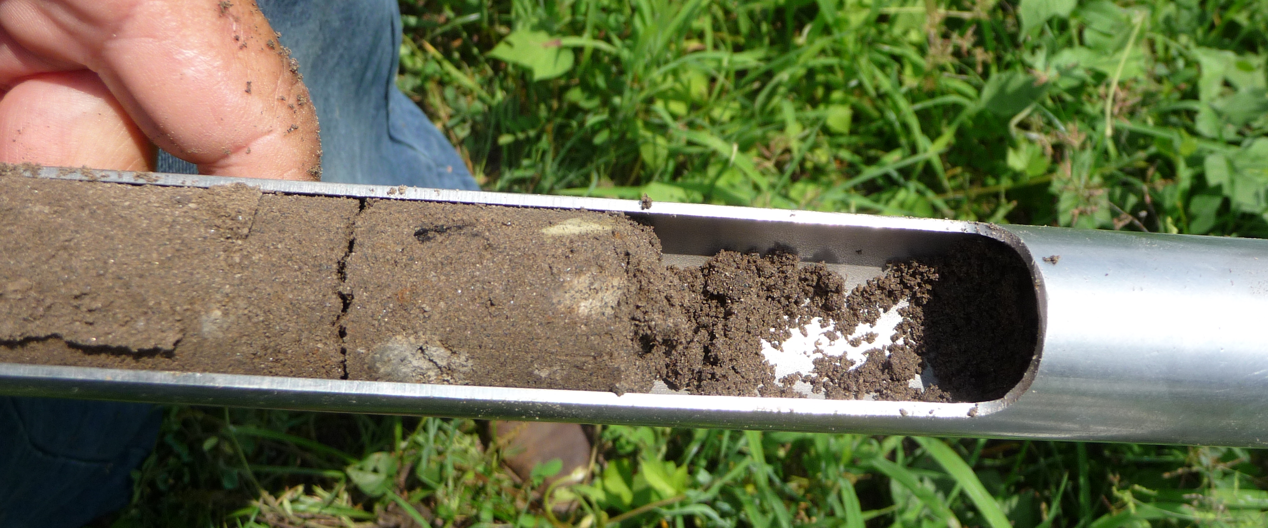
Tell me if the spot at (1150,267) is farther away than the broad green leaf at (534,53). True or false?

false

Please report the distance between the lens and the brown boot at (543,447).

approximately 47.6 cm

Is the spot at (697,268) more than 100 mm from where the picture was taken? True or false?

true

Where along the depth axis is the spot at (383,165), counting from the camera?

approximately 47.2 cm

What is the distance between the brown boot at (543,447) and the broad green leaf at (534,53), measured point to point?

approximately 23.1 cm

